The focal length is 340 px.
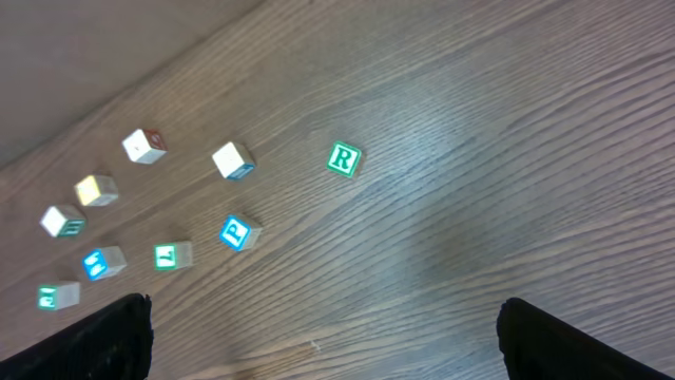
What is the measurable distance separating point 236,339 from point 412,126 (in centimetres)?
31.5

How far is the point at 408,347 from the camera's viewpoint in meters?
0.35

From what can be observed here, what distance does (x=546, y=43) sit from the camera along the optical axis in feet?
1.07

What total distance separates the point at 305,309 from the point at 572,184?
29.7 cm

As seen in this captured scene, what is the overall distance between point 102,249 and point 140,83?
0.715ft

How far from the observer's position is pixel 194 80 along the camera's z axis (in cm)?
42.6

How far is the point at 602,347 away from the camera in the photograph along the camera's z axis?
0.07m

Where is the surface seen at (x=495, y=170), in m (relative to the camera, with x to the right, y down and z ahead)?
(0.158, -0.018, 0.335)

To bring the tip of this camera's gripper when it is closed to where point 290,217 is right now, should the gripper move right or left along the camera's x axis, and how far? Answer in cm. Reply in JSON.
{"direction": "left", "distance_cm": 4.9}

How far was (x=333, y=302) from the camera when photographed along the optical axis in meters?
0.37

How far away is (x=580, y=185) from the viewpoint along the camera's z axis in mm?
316

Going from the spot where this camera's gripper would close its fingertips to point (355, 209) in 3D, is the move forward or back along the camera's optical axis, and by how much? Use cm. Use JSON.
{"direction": "forward", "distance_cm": 27.4}

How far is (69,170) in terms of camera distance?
1.554ft

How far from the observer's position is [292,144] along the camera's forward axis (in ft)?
1.28

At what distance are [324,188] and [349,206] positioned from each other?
35mm

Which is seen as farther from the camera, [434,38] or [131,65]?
[131,65]

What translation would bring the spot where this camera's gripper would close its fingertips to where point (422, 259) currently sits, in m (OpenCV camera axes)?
(0.090, 0.038, 0.255)

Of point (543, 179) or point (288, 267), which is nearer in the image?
point (543, 179)

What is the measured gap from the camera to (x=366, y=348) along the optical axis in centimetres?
36.1

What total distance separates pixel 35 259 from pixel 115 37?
1.130 ft

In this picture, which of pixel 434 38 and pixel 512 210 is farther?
pixel 434 38

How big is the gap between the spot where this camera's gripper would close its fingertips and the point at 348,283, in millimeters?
282

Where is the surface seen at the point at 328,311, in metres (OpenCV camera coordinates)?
(-0.006, 0.135, 0.373)

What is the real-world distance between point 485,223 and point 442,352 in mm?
136

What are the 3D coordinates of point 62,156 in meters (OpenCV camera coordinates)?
(-0.384, -0.045, 0.478)
